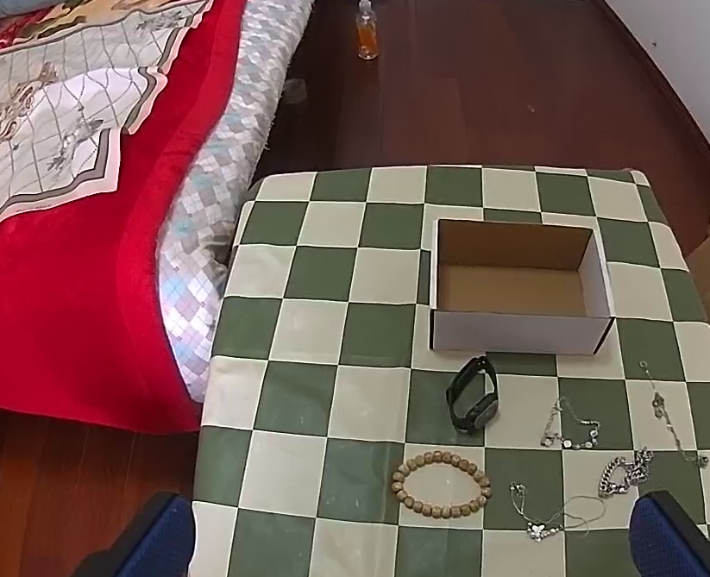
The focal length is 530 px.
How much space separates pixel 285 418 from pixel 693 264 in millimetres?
893

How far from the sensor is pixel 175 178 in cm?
66.3

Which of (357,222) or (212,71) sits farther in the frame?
(212,71)

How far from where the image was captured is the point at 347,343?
1.754 feet

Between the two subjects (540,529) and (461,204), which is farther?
(461,204)

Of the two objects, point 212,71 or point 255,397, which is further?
point 212,71

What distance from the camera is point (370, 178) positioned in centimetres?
68.4

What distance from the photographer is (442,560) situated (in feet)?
1.291

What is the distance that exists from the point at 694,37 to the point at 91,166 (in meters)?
1.607

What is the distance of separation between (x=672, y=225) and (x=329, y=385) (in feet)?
3.551

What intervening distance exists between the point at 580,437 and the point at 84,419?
729 mm

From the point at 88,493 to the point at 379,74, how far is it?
4.787 feet

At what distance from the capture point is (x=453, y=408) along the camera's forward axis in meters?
0.466

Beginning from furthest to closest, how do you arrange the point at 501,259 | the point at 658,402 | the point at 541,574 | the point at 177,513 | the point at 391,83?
the point at 391,83
the point at 501,259
the point at 658,402
the point at 541,574
the point at 177,513

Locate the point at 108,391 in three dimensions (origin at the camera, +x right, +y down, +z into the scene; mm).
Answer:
(-356, 139, 691)

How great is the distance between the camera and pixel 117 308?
586 millimetres

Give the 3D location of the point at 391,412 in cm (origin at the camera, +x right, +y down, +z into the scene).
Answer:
(3.3, 11.6, 48.3)

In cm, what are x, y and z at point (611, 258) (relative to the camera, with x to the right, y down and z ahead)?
(30.0, -4.0, 57.2)

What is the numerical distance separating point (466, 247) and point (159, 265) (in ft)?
1.150

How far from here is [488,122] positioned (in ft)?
4.730

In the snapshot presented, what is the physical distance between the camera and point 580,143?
1.367 metres

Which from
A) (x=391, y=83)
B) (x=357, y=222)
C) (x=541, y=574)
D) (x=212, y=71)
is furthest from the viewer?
(x=391, y=83)

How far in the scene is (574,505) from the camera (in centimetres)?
40.7
